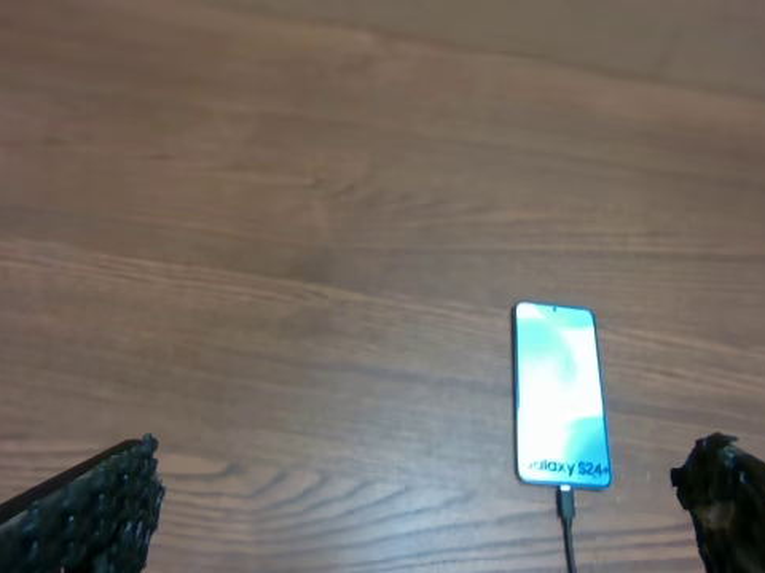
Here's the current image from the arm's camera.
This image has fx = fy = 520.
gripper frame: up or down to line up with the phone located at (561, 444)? down
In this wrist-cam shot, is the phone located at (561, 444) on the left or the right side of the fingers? right
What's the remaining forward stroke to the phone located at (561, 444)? approximately 24.8 cm
